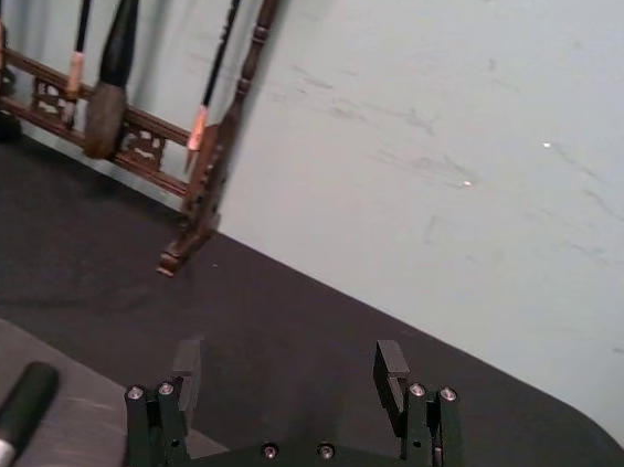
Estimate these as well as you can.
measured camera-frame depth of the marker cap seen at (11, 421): 20.4 centimetres.
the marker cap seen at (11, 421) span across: 2.0 centimetres.
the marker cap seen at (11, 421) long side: 4.1 centimetres.
